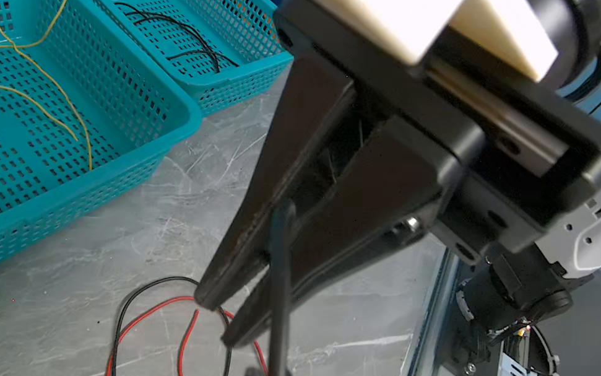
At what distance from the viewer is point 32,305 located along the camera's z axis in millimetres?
358

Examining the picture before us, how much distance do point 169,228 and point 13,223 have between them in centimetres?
17.9

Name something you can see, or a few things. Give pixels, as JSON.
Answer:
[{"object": "sorted black cables", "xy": [187, 28]}, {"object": "black cable", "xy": [279, 266]}]

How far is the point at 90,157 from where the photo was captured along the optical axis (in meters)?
0.462

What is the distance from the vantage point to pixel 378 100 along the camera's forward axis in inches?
4.87

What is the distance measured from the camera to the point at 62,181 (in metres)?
0.436

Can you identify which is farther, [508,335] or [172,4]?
[172,4]

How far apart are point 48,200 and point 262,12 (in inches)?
18.32

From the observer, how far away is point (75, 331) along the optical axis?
1.183 ft

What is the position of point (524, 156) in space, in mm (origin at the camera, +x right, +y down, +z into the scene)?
(60, -8, 116)

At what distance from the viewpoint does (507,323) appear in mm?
519

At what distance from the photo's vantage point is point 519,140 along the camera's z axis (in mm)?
113

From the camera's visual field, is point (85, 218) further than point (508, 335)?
No

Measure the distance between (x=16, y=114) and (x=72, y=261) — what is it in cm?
20.0

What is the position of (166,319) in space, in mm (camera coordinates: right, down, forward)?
(-130, 116, 400)

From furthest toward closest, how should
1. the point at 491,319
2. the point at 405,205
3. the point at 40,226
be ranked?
the point at 491,319
the point at 40,226
the point at 405,205

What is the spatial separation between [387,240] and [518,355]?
50.1 cm

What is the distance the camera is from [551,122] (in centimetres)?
11.3
